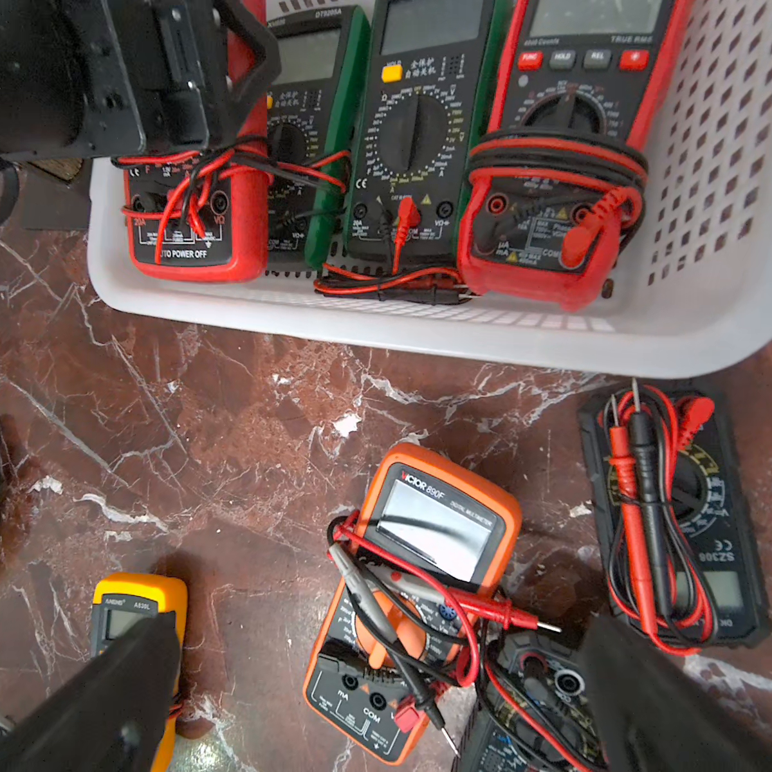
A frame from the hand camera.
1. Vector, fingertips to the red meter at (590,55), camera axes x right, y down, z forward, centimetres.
(10.1, -19.8, 11.0)
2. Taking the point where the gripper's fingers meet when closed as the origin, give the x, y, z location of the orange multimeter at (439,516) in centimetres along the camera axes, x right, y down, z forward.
(3.4, 1.4, 13.8)
